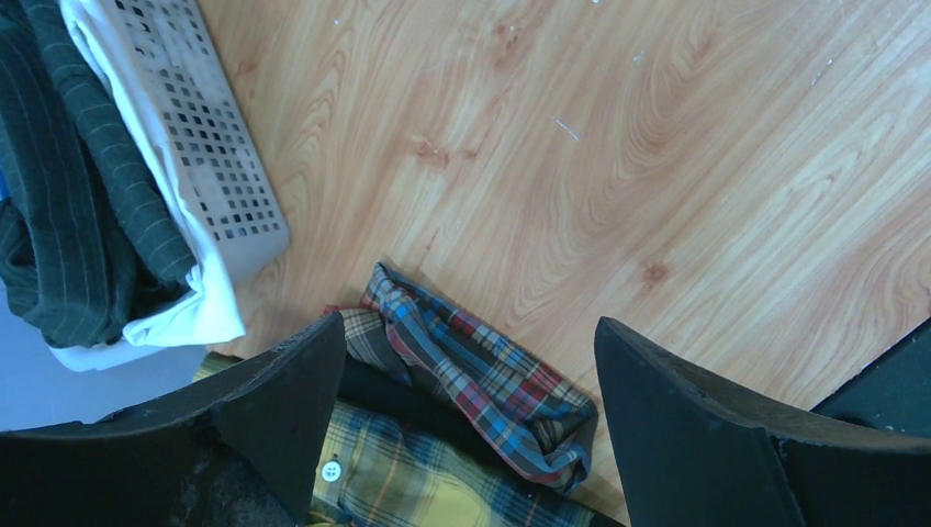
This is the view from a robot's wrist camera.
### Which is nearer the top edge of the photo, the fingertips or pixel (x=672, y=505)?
the fingertips

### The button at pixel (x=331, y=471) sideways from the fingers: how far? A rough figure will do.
left by 9 centimetres

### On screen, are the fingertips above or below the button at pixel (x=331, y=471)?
above

